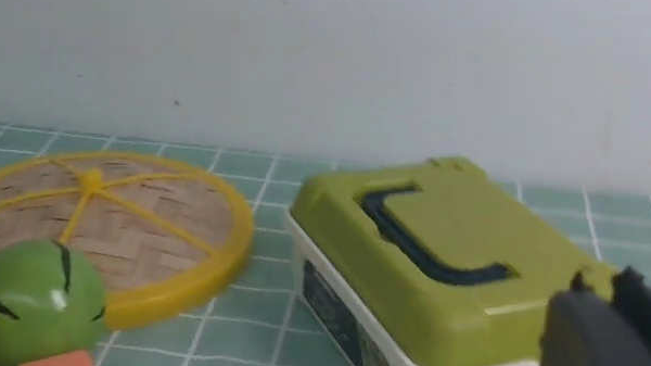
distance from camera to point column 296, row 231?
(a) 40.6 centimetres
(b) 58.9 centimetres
b
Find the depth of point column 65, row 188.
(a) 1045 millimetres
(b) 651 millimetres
b
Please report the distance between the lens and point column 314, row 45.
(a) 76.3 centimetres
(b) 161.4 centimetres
a
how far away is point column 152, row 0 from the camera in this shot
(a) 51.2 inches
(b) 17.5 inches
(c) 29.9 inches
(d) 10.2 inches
c
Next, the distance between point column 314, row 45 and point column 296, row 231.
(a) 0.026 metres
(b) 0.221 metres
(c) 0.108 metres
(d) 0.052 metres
b
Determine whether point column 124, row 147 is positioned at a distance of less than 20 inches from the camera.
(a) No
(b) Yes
a
